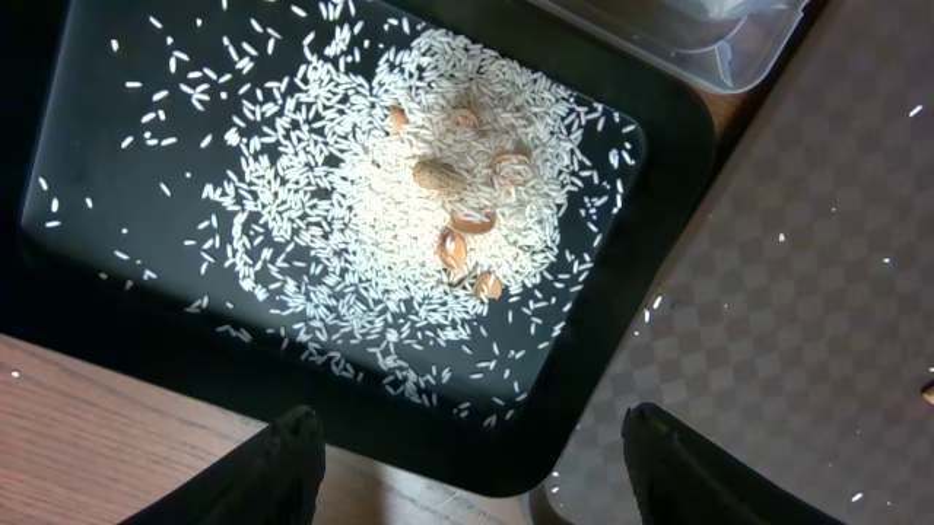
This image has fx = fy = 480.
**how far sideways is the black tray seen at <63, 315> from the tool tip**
6.6 inches to the left

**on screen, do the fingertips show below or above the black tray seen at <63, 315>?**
below

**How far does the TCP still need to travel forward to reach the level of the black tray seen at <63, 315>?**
~3.7 inches

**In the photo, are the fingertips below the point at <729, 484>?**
no

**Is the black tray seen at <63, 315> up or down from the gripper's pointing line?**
down

